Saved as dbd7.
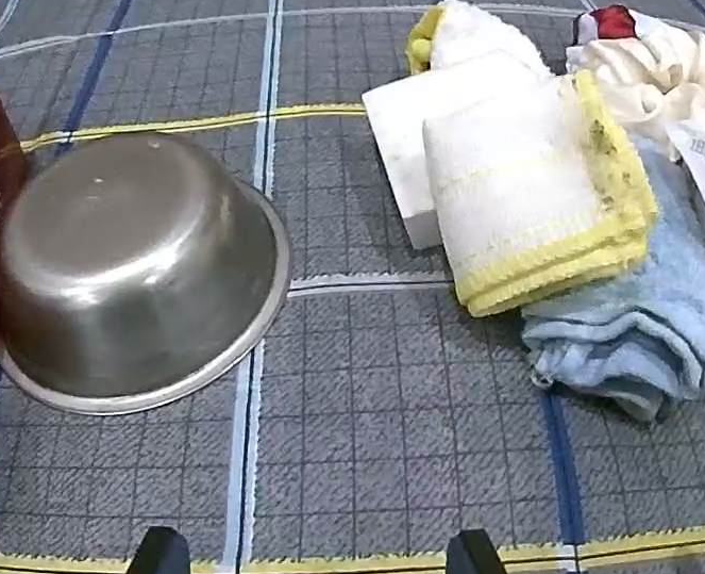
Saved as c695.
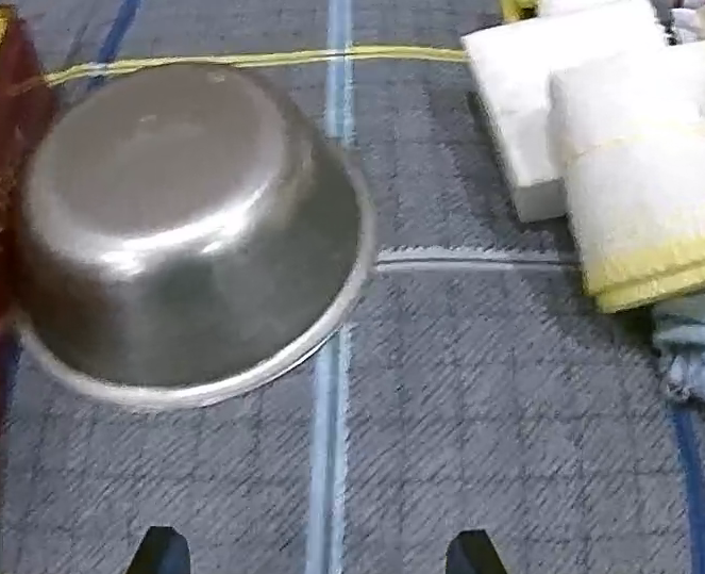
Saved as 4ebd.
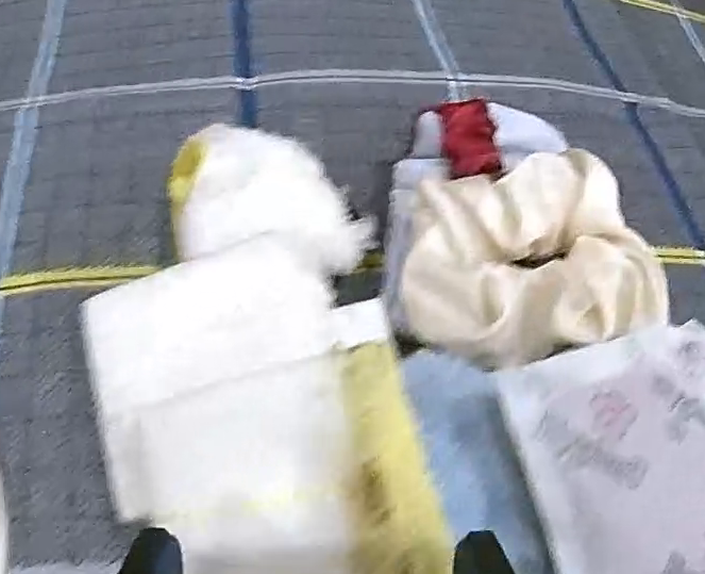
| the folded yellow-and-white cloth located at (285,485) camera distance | 13.9 cm |
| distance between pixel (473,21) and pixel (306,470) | 29.9 cm |
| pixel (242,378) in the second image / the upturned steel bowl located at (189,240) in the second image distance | 4.3 cm |
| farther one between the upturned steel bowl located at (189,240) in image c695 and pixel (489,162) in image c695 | pixel (489,162) in image c695 |
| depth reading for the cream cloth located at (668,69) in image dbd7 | 26.2 cm |
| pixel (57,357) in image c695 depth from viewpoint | 18.5 cm |
